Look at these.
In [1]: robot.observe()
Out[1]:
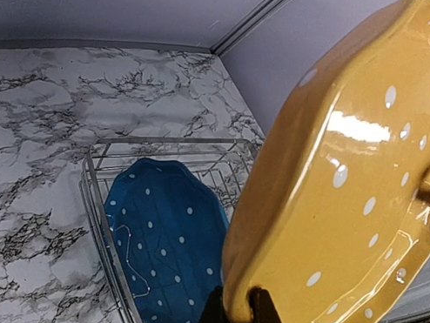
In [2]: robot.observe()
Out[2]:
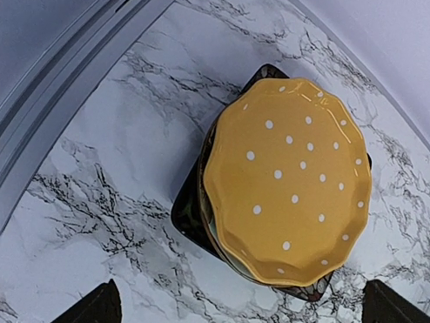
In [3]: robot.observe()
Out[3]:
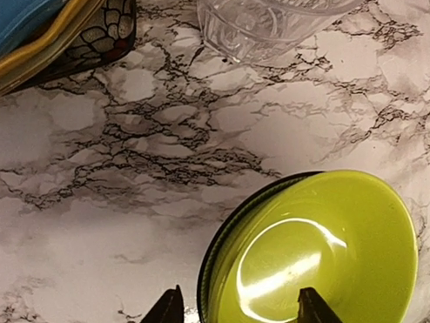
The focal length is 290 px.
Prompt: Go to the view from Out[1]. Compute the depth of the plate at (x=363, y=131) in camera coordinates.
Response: In camera coordinates, the plate at (x=363, y=131) has a depth of 3.9 inches.

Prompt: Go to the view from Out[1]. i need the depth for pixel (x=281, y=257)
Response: The camera sees pixel (x=281, y=257) at a depth of 3.8 inches.

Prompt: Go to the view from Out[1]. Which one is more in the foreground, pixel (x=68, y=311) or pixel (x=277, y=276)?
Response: Checking pixel (x=68, y=311) against pixel (x=277, y=276), the one with less depth is pixel (x=277, y=276).

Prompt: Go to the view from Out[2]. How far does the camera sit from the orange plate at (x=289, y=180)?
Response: The distance between the camera and the orange plate at (x=289, y=180) comes out to 10.5 inches.

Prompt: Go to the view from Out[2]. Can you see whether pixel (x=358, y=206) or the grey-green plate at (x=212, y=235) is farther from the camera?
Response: Out of pixel (x=358, y=206) and the grey-green plate at (x=212, y=235), the one further from the camera is pixel (x=358, y=206).

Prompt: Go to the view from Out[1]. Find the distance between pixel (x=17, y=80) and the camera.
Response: The distance between the lens and pixel (x=17, y=80) is 14.7 inches.

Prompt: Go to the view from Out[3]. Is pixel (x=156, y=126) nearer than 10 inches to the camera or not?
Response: yep

